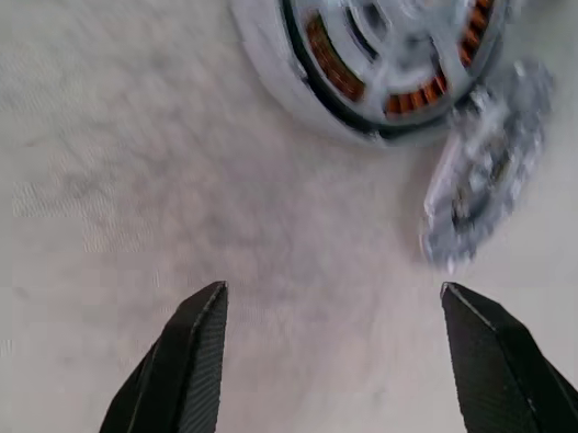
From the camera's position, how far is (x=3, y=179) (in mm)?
106

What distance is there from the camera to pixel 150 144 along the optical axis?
0.124 metres

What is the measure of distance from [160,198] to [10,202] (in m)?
0.039

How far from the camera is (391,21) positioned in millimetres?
140

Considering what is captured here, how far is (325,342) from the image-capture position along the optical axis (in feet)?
0.622

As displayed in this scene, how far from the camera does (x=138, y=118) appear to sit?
0.395ft

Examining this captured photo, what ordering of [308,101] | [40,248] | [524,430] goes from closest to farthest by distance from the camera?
[524,430] → [40,248] → [308,101]

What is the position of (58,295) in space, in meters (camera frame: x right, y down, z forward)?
(-0.065, 0.022, 0.120)

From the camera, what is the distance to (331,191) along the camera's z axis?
166 millimetres

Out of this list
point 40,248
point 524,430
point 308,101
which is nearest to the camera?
point 524,430

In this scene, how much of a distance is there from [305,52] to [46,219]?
8.6cm

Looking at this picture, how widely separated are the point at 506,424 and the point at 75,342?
113mm

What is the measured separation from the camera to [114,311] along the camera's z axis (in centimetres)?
13.0

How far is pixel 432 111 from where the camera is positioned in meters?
0.162

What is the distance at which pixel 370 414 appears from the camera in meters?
0.219

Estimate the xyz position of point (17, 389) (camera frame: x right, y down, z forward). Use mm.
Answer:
(-77, 49, 118)

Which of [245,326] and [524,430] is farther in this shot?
[245,326]

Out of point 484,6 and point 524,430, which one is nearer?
point 524,430

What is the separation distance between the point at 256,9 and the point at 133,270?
84 millimetres

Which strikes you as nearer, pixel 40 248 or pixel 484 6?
pixel 40 248

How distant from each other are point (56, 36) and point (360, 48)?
85mm

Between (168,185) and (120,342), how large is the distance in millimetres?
51

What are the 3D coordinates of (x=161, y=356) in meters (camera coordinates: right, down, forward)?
(-0.022, 0.024, 0.074)
